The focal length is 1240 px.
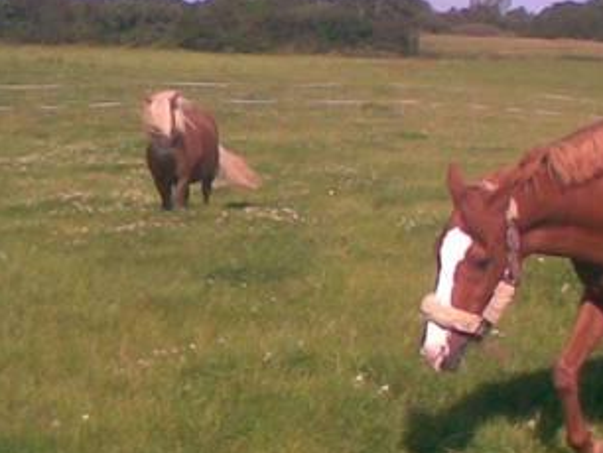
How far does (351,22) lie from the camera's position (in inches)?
2977

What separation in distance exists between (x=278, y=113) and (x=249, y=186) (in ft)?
55.7

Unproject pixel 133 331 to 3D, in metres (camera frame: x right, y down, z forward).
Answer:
(-1.34, 0.84, 10.00)

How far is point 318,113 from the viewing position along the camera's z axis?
120 feet

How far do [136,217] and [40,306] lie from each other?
5549 millimetres

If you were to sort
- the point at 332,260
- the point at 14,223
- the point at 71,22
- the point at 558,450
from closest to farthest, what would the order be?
the point at 558,450 → the point at 332,260 → the point at 14,223 → the point at 71,22

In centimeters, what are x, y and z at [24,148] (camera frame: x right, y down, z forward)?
(-567, -160, 2563)

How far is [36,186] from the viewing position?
19.3m

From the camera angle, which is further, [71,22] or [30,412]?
[71,22]

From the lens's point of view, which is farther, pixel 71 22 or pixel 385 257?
pixel 71 22

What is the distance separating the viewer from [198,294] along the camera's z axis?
11362 mm

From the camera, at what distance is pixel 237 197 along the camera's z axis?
18981 millimetres

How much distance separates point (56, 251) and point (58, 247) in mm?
262

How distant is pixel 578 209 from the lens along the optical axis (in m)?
6.89

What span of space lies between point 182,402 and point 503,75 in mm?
47713

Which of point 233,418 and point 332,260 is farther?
point 332,260

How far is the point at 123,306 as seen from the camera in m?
10.8

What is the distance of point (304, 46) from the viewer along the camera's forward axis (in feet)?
253

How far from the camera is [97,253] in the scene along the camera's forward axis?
13.4 m

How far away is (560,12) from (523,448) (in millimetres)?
53064

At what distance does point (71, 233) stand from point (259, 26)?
6463cm

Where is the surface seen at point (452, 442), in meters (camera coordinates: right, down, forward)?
(0.92, 1.31, 7.60)

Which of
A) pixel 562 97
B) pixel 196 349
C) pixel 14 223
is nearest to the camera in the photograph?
pixel 196 349
